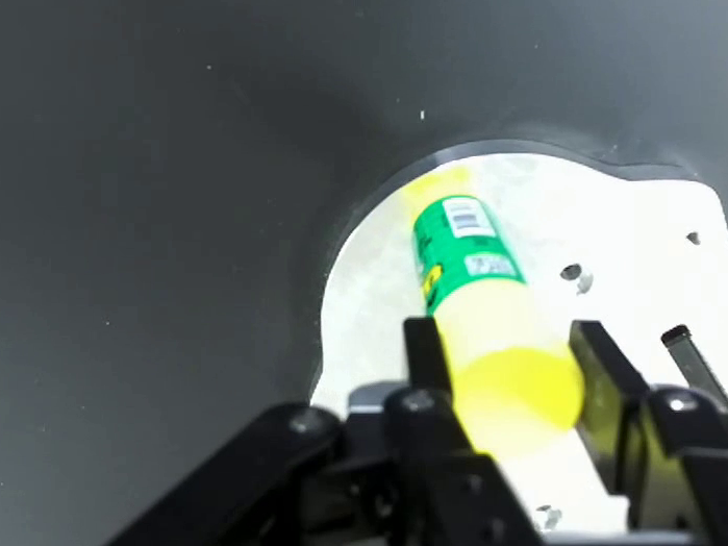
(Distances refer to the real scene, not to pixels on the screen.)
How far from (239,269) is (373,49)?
0.10 meters

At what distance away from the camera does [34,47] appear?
11.00 inches

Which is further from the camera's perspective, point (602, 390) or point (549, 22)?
point (549, 22)

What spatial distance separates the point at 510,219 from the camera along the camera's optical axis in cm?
28.7

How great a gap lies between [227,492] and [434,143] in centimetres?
21.3

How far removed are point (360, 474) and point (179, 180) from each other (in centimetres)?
20.8

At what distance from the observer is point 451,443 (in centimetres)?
11.3

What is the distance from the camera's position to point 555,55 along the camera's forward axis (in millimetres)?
281

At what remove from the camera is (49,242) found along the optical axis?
1.021 ft

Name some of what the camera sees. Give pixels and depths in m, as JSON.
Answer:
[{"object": "gluestick", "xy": [470, 255], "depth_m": 0.191}]

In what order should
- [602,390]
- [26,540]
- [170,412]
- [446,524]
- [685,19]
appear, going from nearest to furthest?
[446,524]
[602,390]
[685,19]
[170,412]
[26,540]

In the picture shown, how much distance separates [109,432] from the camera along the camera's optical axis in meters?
0.35

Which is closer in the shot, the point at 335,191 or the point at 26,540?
the point at 335,191

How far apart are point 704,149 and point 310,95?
153 millimetres

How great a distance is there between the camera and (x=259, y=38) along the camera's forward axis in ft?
0.91

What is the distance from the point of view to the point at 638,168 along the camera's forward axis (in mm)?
294

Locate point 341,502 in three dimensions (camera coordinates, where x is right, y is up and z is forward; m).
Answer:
(-0.004, -0.036, 0.118)

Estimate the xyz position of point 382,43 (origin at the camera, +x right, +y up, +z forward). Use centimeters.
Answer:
(0.7, 8.4, 27.9)
